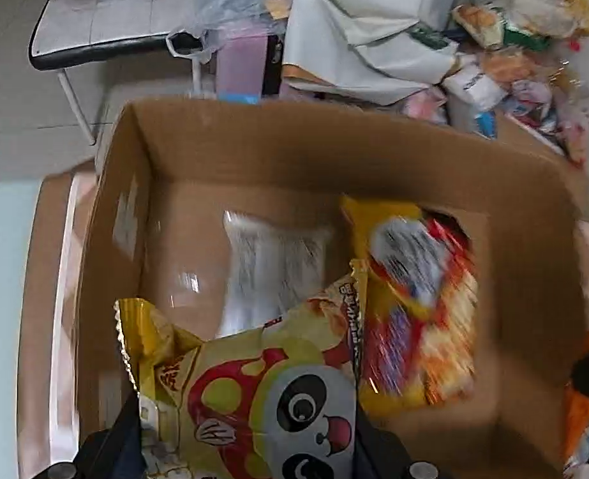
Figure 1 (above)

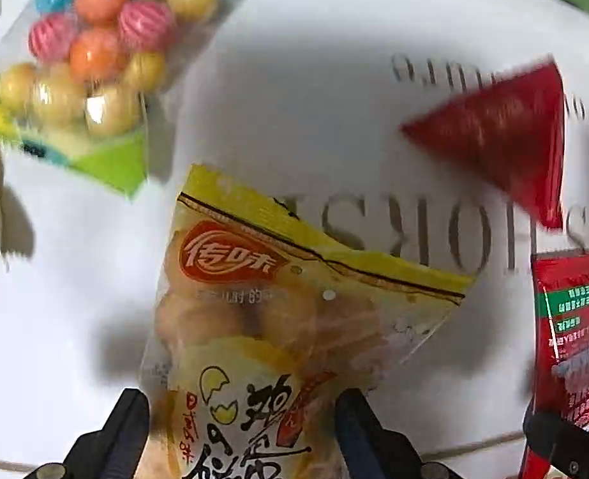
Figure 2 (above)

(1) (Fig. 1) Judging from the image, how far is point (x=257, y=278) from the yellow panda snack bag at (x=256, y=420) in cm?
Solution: Roughly 18.9 cm
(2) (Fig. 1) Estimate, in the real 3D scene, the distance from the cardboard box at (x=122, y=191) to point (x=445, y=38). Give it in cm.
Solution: Roughly 81.0 cm
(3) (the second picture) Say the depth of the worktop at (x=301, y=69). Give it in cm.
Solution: Roughly 11.3 cm
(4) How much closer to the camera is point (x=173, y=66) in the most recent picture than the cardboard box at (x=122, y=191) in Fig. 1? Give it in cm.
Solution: 11.2 cm
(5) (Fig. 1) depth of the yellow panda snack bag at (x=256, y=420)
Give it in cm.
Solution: Roughly 8.8 cm
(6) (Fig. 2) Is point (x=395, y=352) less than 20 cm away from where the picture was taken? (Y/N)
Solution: Y
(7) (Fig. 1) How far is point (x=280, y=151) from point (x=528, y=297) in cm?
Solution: Roughly 22.5 cm
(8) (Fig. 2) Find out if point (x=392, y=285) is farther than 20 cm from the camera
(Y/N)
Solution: N
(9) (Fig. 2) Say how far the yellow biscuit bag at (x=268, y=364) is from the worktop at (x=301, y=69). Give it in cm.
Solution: Roughly 8.8 cm
